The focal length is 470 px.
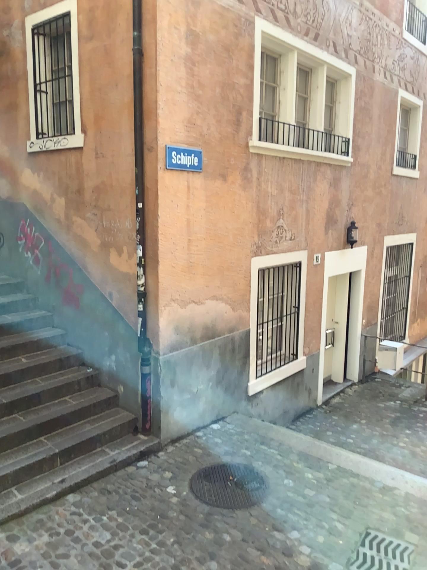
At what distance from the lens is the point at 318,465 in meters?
4.51

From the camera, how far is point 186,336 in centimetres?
495

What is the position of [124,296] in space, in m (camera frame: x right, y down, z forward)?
(-0.92, 0.13, 4.83)

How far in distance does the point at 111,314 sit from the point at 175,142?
1.87 metres

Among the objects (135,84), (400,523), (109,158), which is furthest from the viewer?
(109,158)

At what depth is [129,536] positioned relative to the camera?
347cm

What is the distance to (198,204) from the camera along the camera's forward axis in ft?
15.7

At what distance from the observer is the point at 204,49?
15.1 feet

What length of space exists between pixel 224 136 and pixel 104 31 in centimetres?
152

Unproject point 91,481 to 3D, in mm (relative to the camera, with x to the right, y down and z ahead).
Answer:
(-1078, 1727, 4137)

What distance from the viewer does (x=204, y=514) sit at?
3.75 meters

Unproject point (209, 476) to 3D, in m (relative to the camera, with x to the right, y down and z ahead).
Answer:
(-0.05, 1.75, 4.28)

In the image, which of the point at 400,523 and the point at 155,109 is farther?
the point at 155,109

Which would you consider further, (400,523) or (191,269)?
(191,269)

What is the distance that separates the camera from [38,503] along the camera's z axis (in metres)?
3.78

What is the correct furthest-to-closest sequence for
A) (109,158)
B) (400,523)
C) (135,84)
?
(109,158)
(135,84)
(400,523)

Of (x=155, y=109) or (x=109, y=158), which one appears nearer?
(x=155, y=109)

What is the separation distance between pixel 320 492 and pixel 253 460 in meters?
0.72

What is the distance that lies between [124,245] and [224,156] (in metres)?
1.41

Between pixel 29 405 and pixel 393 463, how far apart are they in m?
3.57

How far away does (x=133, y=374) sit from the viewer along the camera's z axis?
16.2 ft

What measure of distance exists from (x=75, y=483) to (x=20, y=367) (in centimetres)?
148

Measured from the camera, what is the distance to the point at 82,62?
4723 mm
